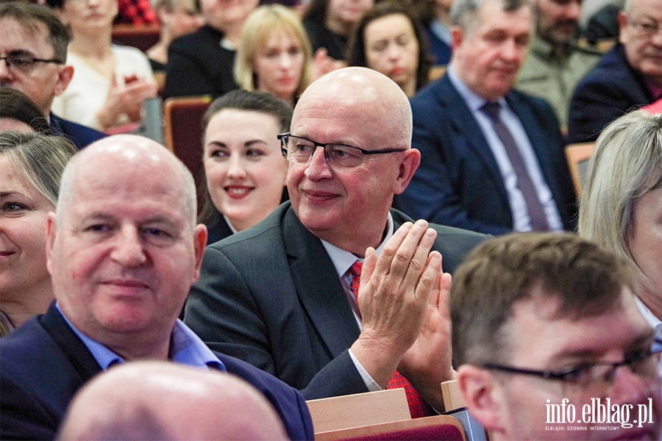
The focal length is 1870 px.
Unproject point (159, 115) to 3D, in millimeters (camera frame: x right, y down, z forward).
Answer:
(-714, -439, 7754)

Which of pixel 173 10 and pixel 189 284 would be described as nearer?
pixel 189 284

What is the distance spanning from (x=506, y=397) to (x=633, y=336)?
8.5 inches

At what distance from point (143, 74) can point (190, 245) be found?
18.5ft

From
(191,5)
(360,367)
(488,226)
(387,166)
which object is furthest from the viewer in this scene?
(191,5)

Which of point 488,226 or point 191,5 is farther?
point 191,5

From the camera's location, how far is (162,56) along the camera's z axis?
10.6 metres

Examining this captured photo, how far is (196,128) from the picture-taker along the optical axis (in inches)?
312

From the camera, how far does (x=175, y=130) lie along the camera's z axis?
789 cm

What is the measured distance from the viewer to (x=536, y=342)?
9.18 ft

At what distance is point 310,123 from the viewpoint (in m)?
4.98

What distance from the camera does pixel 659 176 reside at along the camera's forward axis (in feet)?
14.7

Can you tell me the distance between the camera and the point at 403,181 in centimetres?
529

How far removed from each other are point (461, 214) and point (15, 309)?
297cm

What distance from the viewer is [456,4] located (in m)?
8.37

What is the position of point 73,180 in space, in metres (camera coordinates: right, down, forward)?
(-0.46, -0.07, 3.33)

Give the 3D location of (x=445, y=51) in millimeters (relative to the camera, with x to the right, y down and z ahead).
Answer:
(681, -1009, 11102)

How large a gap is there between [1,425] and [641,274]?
2.00m

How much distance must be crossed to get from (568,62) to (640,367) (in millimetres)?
7299

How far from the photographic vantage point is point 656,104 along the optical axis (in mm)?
6238

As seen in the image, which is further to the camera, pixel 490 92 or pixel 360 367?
pixel 490 92

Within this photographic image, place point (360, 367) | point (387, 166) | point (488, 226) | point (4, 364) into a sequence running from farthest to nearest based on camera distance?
point (488, 226) > point (387, 166) > point (360, 367) > point (4, 364)

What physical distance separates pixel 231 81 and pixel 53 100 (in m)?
2.14
